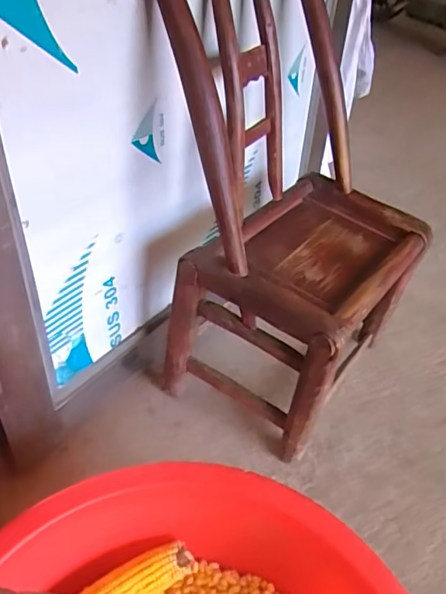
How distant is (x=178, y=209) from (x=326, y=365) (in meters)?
0.34

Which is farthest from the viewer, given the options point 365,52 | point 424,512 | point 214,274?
point 365,52

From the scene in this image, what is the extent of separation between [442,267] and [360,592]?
0.82 meters

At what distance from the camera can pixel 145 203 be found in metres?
0.73

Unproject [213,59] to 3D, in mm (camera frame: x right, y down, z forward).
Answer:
(-14, -333, 700)

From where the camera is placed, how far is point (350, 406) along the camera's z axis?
35.63 inches

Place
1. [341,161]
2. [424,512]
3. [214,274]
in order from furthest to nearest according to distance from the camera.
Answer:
[341,161], [424,512], [214,274]

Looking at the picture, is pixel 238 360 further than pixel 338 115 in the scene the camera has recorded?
Yes

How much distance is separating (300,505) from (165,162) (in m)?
0.48

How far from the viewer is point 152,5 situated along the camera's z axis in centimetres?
54.5

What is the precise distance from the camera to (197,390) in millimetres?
901

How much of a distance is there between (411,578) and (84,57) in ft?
2.50

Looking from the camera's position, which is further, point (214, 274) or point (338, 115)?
point (338, 115)

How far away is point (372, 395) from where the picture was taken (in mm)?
921

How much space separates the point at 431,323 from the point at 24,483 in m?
0.82

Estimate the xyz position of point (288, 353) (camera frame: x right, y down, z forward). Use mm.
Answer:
(88, 75, 692)

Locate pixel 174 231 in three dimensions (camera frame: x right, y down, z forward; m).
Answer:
(-0.078, -0.105, 0.814)

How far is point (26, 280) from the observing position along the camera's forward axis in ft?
2.04

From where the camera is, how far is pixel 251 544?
25.28 inches

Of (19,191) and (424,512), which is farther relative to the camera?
(424,512)

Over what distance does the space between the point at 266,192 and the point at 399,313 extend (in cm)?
38.0

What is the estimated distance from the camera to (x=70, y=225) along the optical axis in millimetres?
638

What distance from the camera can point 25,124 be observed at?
1.773 ft
